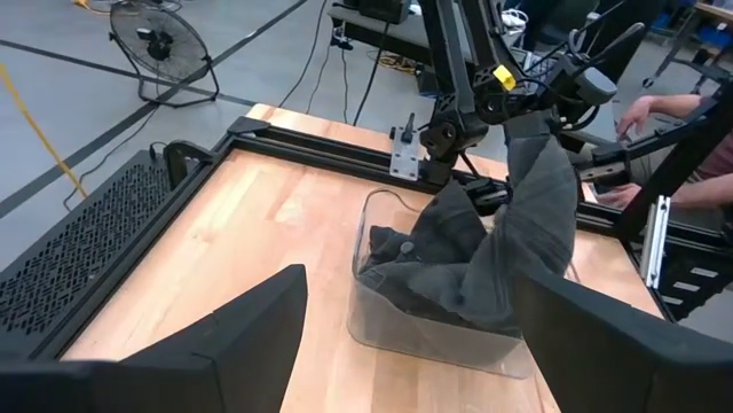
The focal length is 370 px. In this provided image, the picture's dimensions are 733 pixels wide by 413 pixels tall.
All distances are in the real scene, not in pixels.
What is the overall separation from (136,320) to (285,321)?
0.39 m

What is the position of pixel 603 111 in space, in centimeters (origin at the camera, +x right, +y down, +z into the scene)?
(61.6, -25.9, 96.9)

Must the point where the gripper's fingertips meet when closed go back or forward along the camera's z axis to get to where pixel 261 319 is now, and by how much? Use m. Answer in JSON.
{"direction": "back", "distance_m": 0.035}

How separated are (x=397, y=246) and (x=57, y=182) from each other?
6.431 ft

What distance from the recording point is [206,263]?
0.47m

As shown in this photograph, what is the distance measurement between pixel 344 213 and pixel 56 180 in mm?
1823

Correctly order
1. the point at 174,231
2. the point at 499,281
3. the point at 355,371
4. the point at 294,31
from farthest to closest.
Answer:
1. the point at 294,31
2. the point at 174,231
3. the point at 355,371
4. the point at 499,281

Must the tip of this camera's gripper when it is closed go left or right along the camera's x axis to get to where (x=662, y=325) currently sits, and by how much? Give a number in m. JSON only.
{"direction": "right", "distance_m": 0.042}

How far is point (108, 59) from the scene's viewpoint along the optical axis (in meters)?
2.72

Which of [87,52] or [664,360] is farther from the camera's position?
[87,52]

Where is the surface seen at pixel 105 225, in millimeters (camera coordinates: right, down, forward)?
(-596, 35, 830)

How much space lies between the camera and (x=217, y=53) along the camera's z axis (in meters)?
3.07

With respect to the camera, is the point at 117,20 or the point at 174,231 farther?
the point at 117,20

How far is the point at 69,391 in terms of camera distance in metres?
0.04

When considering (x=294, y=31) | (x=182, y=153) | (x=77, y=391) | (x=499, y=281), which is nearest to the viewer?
(x=77, y=391)

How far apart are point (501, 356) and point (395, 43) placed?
2.687 feet

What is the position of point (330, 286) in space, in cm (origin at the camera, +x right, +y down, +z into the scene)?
(-5.0, 9.7, 47.6)

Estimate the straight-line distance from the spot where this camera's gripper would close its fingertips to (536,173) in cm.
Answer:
26.5

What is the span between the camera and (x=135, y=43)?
7.397 ft

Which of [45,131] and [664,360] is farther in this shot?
[45,131]

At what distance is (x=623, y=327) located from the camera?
0.07m

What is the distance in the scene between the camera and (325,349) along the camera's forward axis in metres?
0.41

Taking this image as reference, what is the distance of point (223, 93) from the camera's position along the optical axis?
2.59m

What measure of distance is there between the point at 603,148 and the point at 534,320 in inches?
15.85

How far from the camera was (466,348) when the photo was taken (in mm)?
406

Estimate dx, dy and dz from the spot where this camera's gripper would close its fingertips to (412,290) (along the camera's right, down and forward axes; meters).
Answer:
(0.033, 0.061, 0.258)

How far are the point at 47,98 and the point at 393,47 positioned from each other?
2365 millimetres
